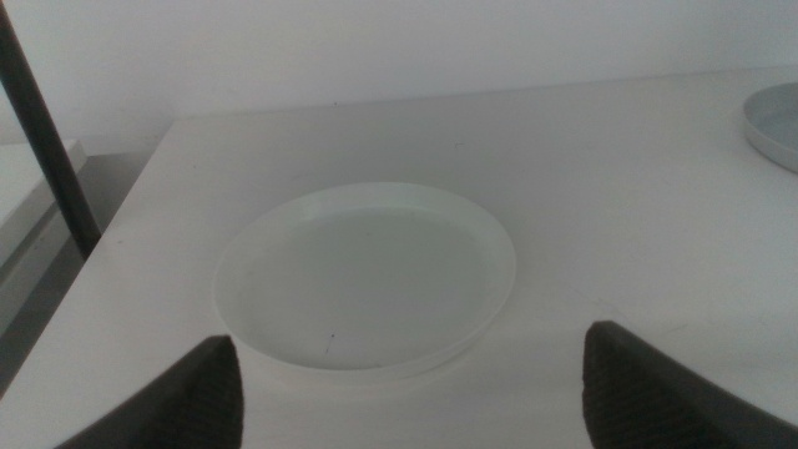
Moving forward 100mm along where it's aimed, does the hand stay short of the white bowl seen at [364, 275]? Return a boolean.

True

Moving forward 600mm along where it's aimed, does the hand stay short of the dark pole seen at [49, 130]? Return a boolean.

False

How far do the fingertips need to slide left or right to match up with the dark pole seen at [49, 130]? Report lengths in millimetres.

Left by 242mm

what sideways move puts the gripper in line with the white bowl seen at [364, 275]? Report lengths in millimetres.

Left by 27mm

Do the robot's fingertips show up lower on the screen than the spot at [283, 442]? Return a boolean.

False

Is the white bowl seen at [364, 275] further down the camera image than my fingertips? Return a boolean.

False

